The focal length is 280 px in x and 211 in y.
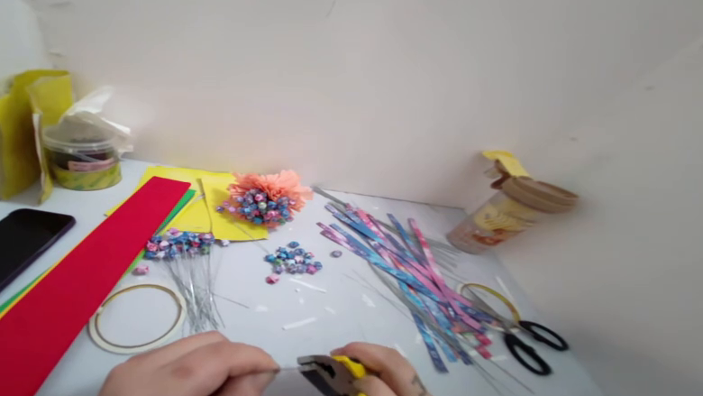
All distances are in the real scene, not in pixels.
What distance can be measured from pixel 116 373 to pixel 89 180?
0.387 metres

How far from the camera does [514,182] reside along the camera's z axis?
0.516 meters

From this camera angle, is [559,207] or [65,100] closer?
[65,100]

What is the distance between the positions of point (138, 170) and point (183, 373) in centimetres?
47.0

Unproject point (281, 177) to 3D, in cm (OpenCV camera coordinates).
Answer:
(-11.9, -4.8, 47.8)

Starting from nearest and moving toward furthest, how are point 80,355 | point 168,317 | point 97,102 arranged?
point 80,355 → point 168,317 → point 97,102

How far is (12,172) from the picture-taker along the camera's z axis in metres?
0.251

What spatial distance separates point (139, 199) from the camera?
0.350 m

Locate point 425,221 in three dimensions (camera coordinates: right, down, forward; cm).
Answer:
(13.7, 6.2, 62.6)

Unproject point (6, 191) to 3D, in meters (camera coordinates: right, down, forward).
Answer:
(-0.436, -0.012, 0.256)

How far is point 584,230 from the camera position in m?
0.552

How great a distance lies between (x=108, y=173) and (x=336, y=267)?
0.394 metres

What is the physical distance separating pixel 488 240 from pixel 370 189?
23.2cm

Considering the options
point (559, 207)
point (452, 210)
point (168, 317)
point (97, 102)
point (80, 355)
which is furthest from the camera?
point (452, 210)

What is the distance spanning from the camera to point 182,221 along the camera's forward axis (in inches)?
14.05

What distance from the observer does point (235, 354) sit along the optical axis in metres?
0.128

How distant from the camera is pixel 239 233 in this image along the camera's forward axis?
0.387 metres

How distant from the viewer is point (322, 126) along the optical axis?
23.73 inches

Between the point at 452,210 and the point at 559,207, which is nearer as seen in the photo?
the point at 559,207

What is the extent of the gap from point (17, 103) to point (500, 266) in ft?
2.478

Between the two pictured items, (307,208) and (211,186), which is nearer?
(211,186)

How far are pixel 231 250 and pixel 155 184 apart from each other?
19.7cm

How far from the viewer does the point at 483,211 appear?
21.61 inches
